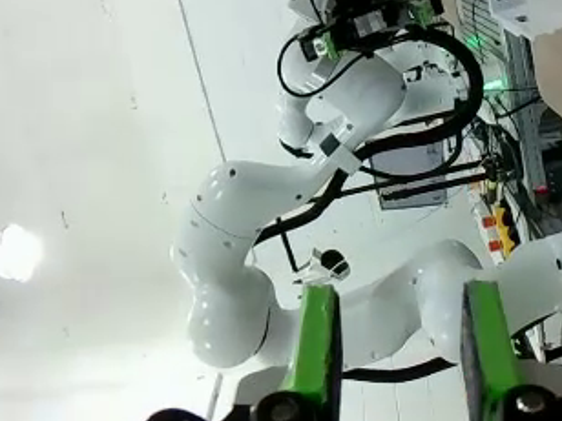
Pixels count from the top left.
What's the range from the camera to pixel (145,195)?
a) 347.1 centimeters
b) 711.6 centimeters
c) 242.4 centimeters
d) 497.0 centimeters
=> d
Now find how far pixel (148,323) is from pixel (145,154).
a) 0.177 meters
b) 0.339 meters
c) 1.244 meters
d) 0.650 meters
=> c
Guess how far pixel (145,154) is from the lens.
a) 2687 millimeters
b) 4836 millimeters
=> b
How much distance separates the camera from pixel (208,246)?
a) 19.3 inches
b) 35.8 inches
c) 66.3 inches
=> b
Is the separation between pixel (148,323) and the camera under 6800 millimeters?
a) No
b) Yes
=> b
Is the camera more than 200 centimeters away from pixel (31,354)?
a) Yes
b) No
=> a
